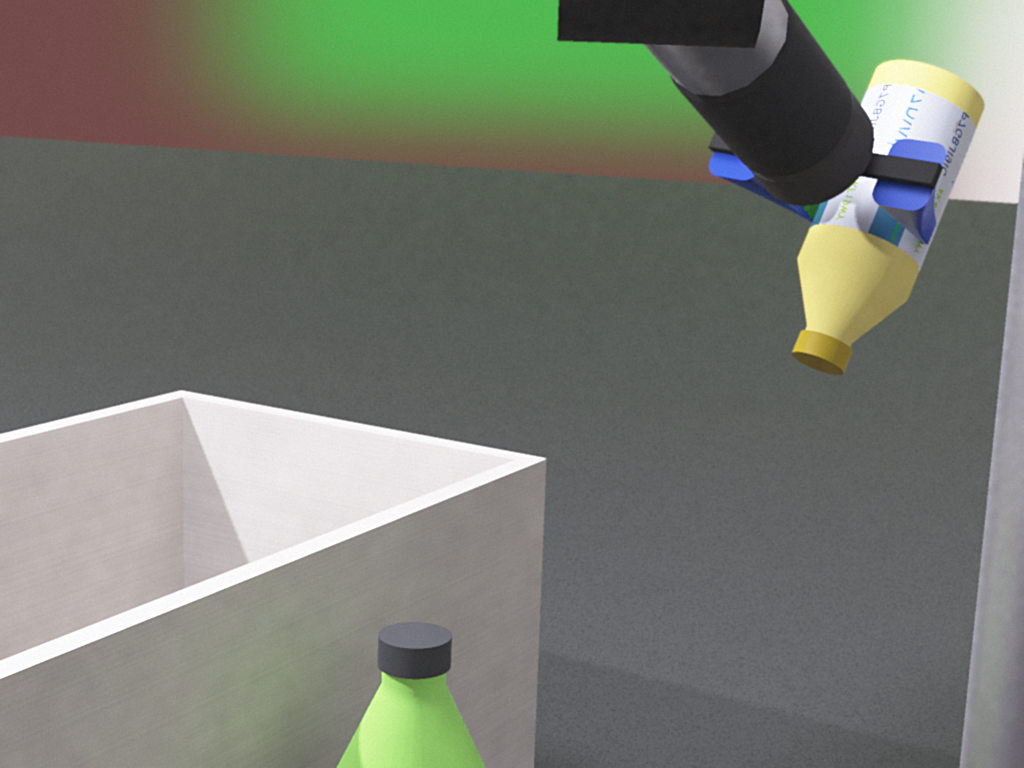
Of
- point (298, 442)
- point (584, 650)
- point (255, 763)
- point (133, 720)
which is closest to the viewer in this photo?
point (133, 720)

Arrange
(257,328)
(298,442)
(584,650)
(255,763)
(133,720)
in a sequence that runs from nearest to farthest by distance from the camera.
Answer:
(133,720) < (255,763) < (298,442) < (584,650) < (257,328)

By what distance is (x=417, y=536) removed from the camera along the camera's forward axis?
31.15 inches

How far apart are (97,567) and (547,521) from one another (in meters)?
0.63

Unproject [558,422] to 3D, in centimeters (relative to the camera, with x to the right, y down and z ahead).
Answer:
(5.4, 4.5, 192.0)

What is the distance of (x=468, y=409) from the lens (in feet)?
6.46

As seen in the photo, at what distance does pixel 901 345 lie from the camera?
2481mm

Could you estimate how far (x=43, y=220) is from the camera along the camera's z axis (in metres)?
3.59

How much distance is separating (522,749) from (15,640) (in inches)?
11.27

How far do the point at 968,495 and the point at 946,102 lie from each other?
0.85 meters

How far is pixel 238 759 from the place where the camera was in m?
0.69

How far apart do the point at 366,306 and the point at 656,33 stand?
1.98 m

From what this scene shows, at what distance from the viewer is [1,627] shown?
905 mm

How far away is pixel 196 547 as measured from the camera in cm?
102.0

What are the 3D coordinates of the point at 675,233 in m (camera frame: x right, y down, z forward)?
(0.371, -0.342, 3.761)

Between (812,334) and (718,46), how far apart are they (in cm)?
23.2

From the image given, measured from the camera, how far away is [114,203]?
3.96 metres

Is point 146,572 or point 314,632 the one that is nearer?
point 314,632

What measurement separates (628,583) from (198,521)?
0.46 metres

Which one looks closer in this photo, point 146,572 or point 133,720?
point 133,720

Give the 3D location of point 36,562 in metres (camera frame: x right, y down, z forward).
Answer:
(-0.264, 0.099, 0.920)

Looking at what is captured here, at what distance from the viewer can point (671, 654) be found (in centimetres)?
121.7
